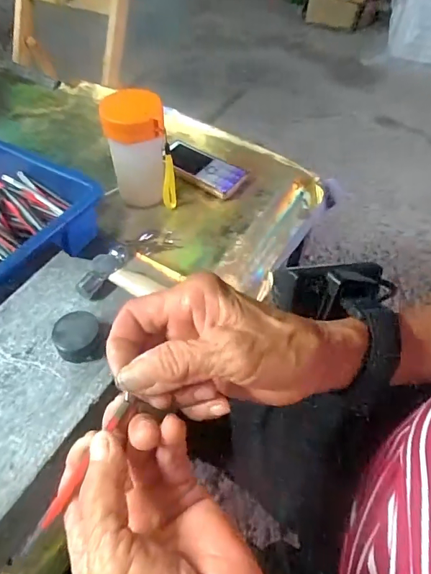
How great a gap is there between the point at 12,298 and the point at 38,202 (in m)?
0.14

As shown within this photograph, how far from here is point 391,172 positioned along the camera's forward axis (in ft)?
5.15

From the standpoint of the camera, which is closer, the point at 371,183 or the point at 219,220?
the point at 219,220

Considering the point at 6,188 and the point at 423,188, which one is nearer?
the point at 6,188

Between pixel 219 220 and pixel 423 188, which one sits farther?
pixel 423 188

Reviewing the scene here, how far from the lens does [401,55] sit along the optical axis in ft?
6.55

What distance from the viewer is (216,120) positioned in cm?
184.5

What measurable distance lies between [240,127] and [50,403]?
1663mm

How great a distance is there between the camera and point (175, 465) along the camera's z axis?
8.77 inches

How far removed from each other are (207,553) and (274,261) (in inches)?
14.92

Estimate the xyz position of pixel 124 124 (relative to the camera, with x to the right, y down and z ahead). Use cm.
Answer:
(-9.6, -17.1, 44.8)

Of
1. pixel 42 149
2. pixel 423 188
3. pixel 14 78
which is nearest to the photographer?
pixel 42 149

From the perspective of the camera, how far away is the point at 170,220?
1.810 ft

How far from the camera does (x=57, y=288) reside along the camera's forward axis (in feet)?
1.33

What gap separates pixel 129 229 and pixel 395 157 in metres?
1.40

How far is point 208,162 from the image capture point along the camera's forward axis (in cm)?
58.3

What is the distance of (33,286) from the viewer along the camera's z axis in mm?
409

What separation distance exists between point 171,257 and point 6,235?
0.18m

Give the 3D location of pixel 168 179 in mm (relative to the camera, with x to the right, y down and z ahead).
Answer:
(-58, -131, 524)

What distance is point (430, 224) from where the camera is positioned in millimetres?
1387

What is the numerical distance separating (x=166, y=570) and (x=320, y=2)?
2420mm

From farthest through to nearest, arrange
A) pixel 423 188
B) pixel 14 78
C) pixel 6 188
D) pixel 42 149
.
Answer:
pixel 423 188 → pixel 14 78 → pixel 42 149 → pixel 6 188

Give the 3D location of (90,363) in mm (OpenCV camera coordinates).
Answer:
(-103, 62, 361)
